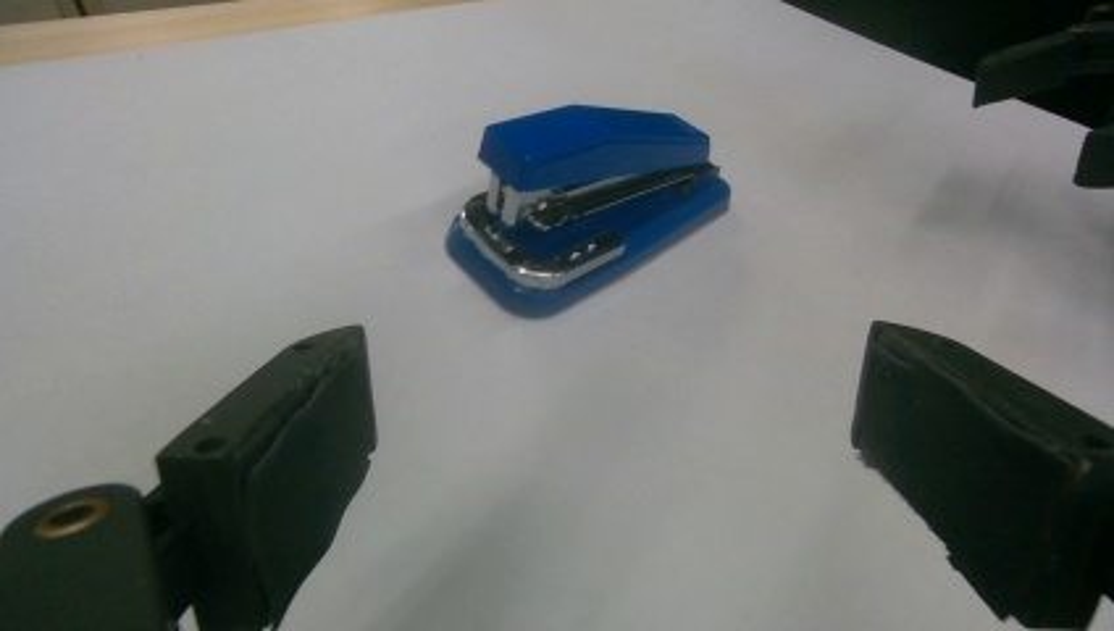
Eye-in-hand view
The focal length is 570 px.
Judging by the image, how wide do you think the blue stapler near (x=605, y=187) is? -> 6.9 centimetres.
Where along the depth axis is the blue stapler near (x=605, y=187), counting from the camera? -> 22.1 centimetres.
